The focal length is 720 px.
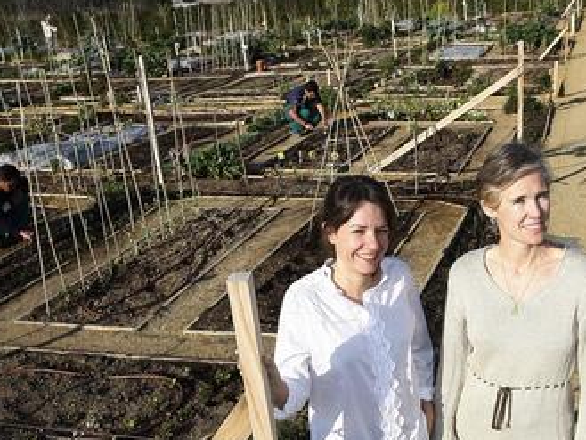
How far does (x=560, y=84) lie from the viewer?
11448mm

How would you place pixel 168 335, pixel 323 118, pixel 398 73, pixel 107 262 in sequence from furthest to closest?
pixel 398 73
pixel 323 118
pixel 107 262
pixel 168 335

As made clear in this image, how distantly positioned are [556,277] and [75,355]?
393 cm

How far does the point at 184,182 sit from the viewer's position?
8.46 metres

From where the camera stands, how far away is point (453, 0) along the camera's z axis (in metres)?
24.7

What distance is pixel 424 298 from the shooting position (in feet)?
16.5

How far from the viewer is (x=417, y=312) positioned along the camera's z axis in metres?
2.09

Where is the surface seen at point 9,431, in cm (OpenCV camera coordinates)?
(-161, 122, 418)

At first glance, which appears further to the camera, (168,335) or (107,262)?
(107,262)

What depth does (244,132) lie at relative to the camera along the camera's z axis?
1066 cm

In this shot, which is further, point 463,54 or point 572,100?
point 463,54

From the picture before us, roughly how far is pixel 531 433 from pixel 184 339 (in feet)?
11.4

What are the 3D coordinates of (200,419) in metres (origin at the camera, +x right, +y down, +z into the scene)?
(-0.53, 1.14, 4.09)

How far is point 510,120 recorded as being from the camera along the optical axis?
990 cm

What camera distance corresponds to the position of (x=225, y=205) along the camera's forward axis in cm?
772

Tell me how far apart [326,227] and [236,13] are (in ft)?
71.7

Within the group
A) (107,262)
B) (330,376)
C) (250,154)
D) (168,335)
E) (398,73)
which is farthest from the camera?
(398,73)

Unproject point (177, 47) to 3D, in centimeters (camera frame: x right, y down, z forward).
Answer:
(-301, -452, 1939)

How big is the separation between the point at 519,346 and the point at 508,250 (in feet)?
0.84

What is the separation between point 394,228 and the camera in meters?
2.00

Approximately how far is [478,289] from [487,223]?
4.62 m

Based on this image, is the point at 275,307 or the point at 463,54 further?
the point at 463,54

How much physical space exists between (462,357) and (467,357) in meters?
0.02
